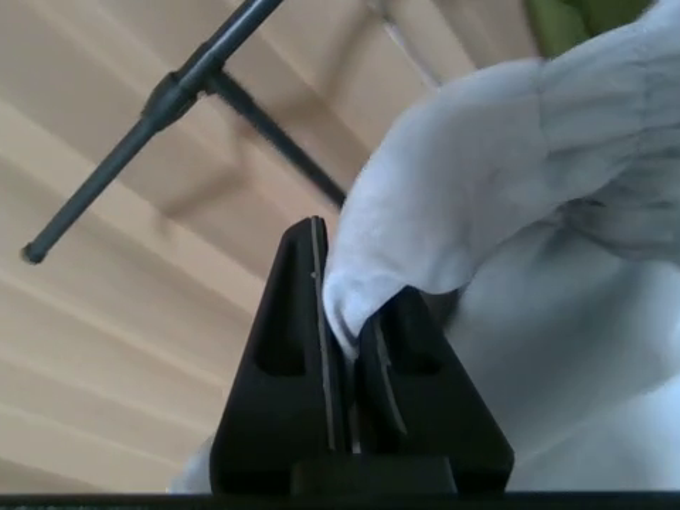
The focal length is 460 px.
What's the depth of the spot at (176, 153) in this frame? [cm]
Measured from the camera, the spot at (176, 153) is 67 cm away.

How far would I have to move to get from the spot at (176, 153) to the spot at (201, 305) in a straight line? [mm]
distance from the spot at (176, 153) to the spot at (201, 305) is roughly 332 mm

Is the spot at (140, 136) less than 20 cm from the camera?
No

